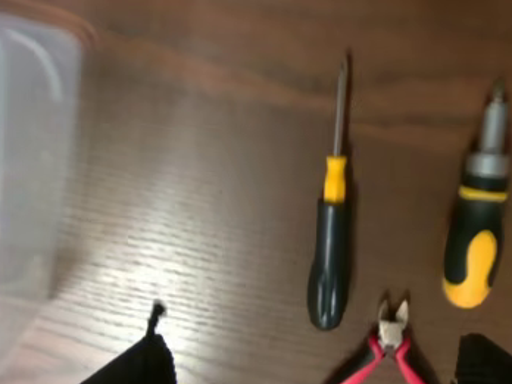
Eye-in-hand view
Which half of the photo, left or right, would you crop off to get rid of the stubby yellow-and-black screwdriver at (477,222)?
right
Would sliding the slim black-and-yellow screwdriver at (330,231) leftward in the image start closing the horizontal gap to the stubby yellow-and-black screwdriver at (477,222)?
no
